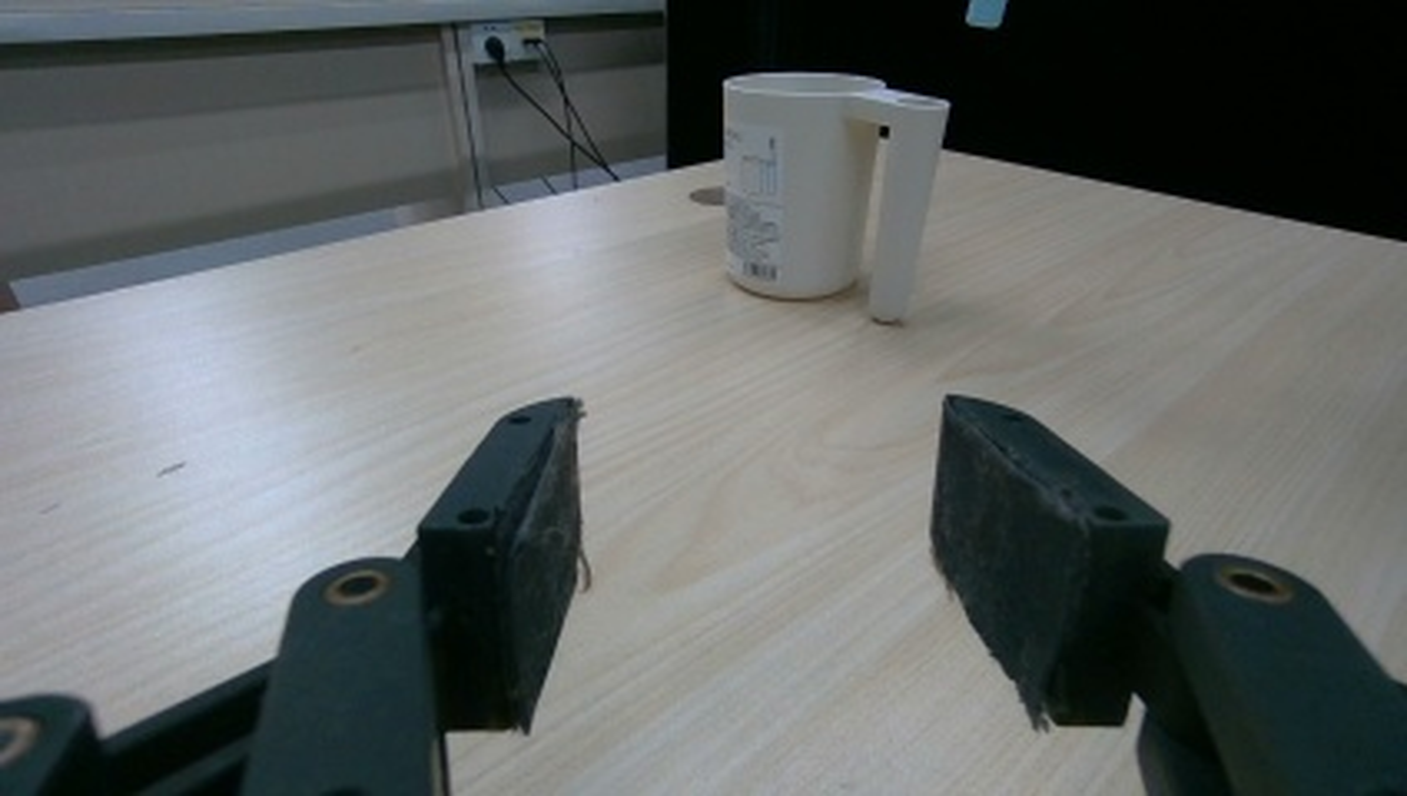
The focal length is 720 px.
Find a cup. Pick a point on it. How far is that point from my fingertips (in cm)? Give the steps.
Where the fingertips would meet: pixel (764, 446), depth ~ 11.4 cm
Cup: pixel (804, 117), depth ~ 31.1 cm
Forward = object depth - fingertip depth = 31.1 - 11.4 = 19.7 cm
Right of the fingertips ~ 3.4 cm
Down from the fingertips ~ -12.9 cm
Total distance = sqrt(forward**2 + right**2 + down**2) = sqrt(19.7**2 + 3.4**2 + (-12.9)**2) = 23.8 cm
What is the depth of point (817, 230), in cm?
34.0
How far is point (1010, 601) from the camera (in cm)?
8.3
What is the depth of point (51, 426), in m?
0.26
